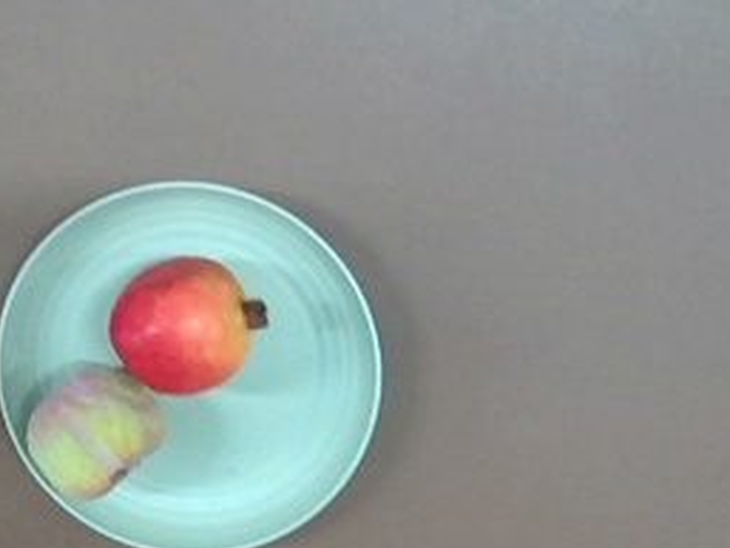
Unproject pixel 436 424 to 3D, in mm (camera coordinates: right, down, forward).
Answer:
(41, 90, 658)

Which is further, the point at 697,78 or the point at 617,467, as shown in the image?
the point at 617,467

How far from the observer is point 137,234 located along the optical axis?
0.63 meters

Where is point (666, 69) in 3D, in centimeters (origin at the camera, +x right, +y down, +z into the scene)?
(16.1, -11.0, 62.2)

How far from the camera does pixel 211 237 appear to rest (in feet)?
2.07

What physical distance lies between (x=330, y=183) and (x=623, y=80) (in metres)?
0.17

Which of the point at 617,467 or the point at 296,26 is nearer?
the point at 296,26

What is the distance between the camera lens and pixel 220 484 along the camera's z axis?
655mm

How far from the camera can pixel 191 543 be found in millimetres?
649

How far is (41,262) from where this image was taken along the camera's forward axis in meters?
0.62

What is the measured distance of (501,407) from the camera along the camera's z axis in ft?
2.15

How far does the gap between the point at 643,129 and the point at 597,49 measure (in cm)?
5.0

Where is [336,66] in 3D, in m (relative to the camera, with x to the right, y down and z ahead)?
(-0.017, -0.114, 0.618)

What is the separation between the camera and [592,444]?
66.2 cm

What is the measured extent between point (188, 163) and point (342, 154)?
0.286ft

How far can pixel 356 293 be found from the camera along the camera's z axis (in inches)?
24.65

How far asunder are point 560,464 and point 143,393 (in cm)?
25.1

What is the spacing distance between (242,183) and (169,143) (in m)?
0.05

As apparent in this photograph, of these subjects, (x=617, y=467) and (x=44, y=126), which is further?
(x=617, y=467)

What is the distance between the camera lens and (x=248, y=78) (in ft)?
2.03

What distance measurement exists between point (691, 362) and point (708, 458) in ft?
0.20
